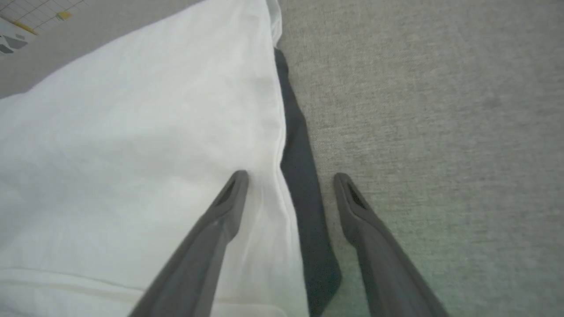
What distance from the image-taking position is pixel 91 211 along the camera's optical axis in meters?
0.143

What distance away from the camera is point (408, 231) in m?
0.096

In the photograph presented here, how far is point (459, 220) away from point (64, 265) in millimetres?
241

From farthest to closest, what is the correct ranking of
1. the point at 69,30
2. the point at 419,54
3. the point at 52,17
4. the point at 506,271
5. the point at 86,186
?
the point at 52,17, the point at 69,30, the point at 86,186, the point at 419,54, the point at 506,271

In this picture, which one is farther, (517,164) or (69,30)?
(69,30)

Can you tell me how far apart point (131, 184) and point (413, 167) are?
0.161m

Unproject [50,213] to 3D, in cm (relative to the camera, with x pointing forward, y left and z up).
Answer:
(15.4, 17.6, -4.2)

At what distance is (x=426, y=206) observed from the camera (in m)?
0.097

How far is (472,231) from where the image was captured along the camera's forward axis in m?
0.089

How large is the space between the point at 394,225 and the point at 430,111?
0.192ft

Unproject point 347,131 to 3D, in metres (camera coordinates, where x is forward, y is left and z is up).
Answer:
(0.116, -0.035, 0.014)

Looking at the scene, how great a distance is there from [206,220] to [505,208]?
0.398 ft

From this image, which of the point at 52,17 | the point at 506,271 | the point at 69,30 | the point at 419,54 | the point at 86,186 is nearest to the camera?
the point at 506,271

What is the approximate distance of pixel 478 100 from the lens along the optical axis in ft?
0.327

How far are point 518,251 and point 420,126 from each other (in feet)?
0.211

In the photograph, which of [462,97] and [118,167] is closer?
[462,97]

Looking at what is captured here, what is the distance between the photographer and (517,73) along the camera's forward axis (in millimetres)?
97

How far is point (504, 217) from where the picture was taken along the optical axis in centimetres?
8.7

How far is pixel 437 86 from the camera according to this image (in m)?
0.107

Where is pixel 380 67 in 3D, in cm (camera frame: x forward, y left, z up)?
(11.7, -5.4, 5.0)

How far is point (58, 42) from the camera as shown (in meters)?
0.232

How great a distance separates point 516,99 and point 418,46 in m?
0.052
